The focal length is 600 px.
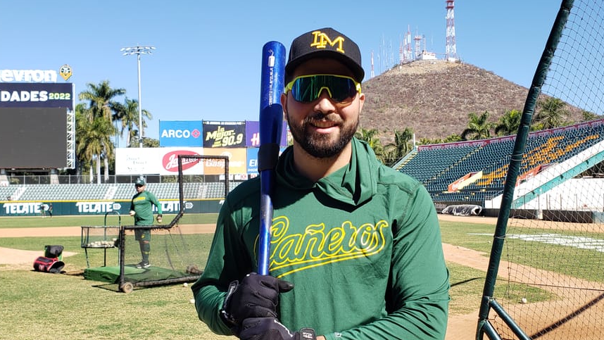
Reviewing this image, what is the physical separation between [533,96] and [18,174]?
54.5 m

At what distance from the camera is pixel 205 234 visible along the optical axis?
12.0 m

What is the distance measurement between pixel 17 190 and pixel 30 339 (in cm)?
4252

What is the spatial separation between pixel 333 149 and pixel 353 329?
0.56m

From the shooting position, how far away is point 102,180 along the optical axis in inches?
1850

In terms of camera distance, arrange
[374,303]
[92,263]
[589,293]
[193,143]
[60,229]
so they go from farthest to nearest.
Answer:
[193,143] > [60,229] > [92,263] > [589,293] > [374,303]

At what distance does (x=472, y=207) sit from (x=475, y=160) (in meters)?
7.22

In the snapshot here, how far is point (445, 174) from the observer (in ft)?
144

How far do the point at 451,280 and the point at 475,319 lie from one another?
10.1 feet

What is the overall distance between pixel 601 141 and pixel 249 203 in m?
8.82

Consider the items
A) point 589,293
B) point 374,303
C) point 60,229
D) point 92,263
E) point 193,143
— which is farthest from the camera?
point 193,143

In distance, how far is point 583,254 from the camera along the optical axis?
49.2 ft

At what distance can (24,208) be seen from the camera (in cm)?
4326

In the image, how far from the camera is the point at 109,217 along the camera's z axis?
123 feet

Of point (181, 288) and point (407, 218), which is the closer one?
point (407, 218)

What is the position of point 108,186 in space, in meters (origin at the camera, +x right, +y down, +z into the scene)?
(-14.78, 1.25, 46.71)

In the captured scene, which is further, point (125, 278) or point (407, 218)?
point (125, 278)

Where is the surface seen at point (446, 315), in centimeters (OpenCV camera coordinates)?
(45, 45, 183)

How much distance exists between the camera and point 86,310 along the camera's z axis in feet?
29.4

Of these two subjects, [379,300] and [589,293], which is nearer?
[379,300]

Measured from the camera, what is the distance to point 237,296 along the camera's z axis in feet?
5.83

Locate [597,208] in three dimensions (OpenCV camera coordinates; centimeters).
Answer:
(772, 99, 1521)

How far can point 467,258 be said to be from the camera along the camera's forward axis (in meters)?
14.6
